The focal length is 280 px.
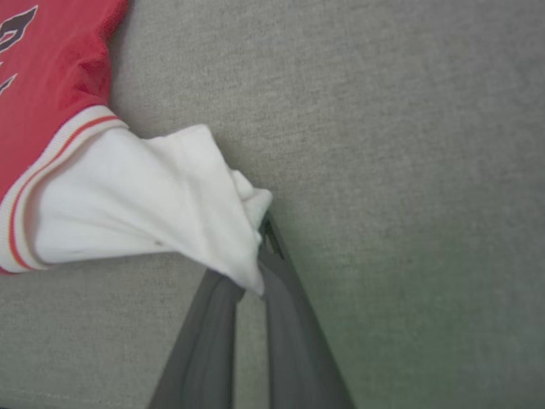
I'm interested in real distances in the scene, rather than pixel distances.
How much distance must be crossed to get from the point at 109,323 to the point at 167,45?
0.138 meters

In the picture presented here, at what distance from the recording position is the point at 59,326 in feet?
0.396

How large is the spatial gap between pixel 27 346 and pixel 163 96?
14.1 centimetres

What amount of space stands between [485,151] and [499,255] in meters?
0.037

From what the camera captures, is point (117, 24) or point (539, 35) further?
point (117, 24)

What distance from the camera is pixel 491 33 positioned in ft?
0.366

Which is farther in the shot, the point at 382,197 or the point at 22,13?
the point at 22,13

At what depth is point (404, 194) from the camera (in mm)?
106

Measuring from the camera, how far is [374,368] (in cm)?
9.9

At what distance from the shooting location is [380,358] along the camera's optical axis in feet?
0.326

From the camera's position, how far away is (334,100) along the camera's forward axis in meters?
0.117

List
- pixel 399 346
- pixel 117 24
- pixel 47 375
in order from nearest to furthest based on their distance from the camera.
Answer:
1. pixel 399 346
2. pixel 47 375
3. pixel 117 24

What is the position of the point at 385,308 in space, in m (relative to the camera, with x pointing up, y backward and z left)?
(-0.036, -0.101, -0.040)

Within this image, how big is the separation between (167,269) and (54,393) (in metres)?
0.085

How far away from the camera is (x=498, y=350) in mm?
94

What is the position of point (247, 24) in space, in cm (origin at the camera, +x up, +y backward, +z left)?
(8.8, -13.3, 1.2)

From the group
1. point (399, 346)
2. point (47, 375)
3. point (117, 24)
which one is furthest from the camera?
point (117, 24)

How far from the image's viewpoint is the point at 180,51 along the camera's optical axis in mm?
135

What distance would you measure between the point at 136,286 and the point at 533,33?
190 mm

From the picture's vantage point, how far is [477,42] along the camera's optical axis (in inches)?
4.39

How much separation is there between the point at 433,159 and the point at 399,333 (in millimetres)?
64

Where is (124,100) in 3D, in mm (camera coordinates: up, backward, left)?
(53, -134, 76)

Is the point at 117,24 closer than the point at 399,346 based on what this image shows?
No
